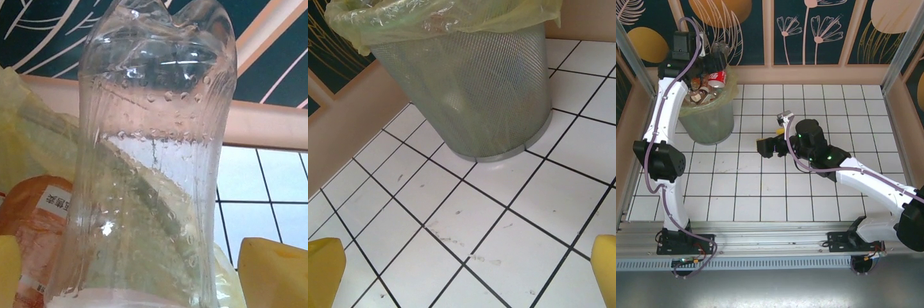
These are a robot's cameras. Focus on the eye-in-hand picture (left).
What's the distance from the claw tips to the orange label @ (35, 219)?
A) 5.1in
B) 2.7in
B)
